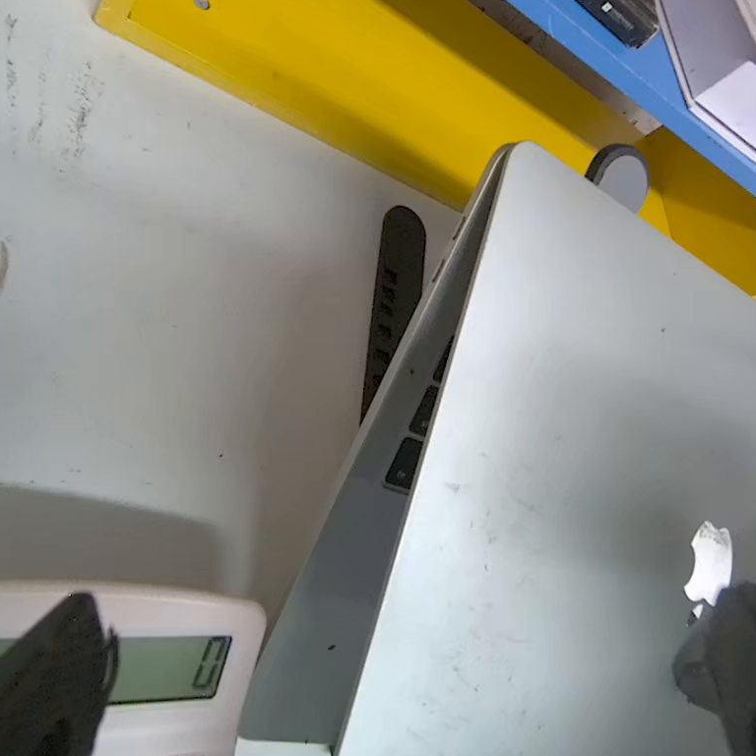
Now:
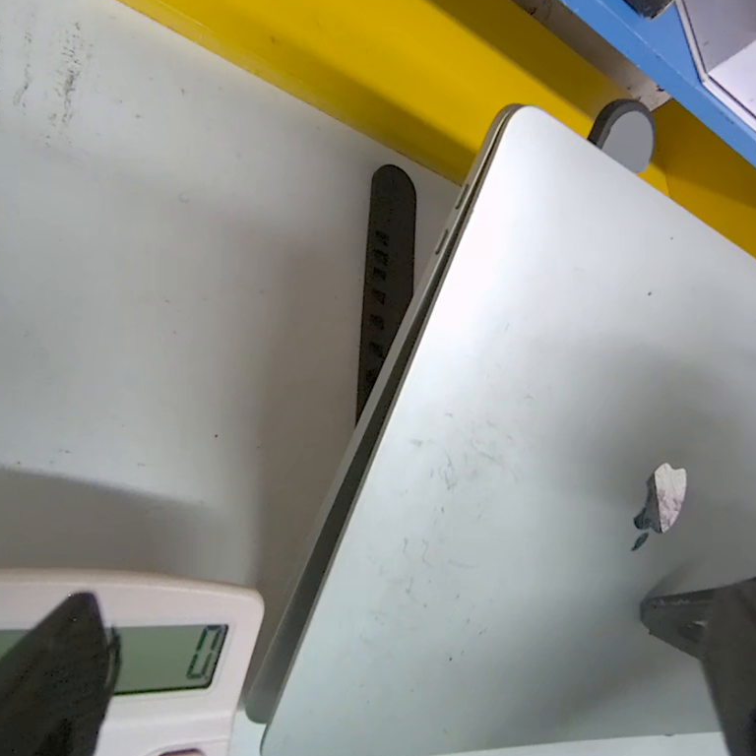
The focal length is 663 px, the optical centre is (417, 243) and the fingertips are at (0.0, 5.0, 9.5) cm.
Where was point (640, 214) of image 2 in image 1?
[643, 252]
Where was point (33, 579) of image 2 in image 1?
[43, 589]
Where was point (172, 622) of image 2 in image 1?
[177, 633]
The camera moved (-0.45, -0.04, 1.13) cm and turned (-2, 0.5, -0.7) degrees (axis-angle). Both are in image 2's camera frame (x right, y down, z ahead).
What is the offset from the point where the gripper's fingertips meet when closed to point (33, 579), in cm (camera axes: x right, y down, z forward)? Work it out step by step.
Match in image 1: (43, 589)
Lens distortion: small
Without the rotation = (43, 589) rotated by (2, -0.5, 0.7) degrees = (38, 557)
Parallax in y = 557 - 579 = -22 px
Pixels from centre = 557 - 243 = 314 px
Depth = (focal length * move down - pixels from centre * move ahead) / parallax = (663 * (-0.04) - 314 * 1.13) / (-22) = (-26.52 - 354.82) / (-22) = -381.34 / (-22) = 17.3 cm
Right of the camera: about -10.0 cm
Down from the camera: about 8.3 cm
From the fingertips = (right, down, depth) - fingertips = (-10.0, 8.3, 17.3) - (0.0, 5.0, 9.5) = (-10.0, 3.3, 7.8) cm
Between the fingers? no
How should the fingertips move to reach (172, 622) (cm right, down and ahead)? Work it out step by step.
Match in image 1: (177, 633)
Lens distortion: small, but non-square pixels can throw off triangulation
Depth by eye: about 18.9 cm
Right of the camera: about -7.0 cm
Down from the camera: about 10.1 cm
From the fingertips = (right, down, depth) - fingertips = (-7.0, 10.1, 18.9) - (0.0, 5.0, 9.5) = (-7.0, 5.1, 9.4) cm
Between the fingers? no
